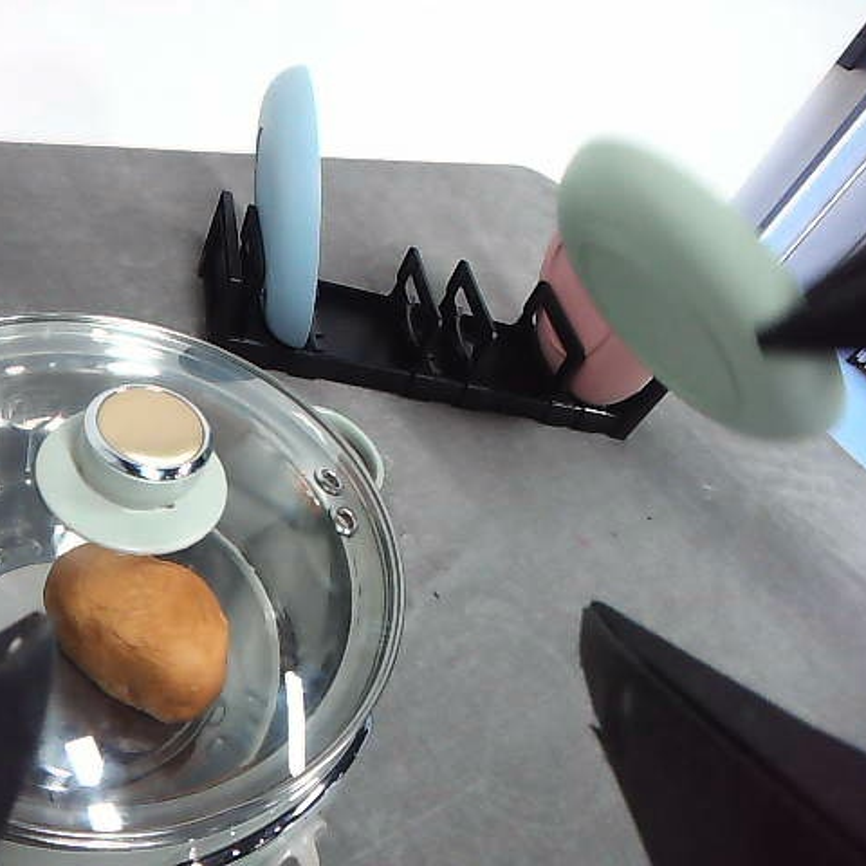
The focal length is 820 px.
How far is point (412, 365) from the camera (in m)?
0.698
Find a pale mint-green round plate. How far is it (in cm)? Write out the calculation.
Pixel: (673, 266)
Edges: (576, 158), (818, 432)
Size in pixels = √((818 - 576)² + (432 - 158)²) = 366 px
Real size ≈ 16.4 cm
Depth = focal length × real size / size in pixels = 820 × 16.4 / 366 = 36.7 cm
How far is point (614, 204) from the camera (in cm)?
36.5
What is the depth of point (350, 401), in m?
0.666
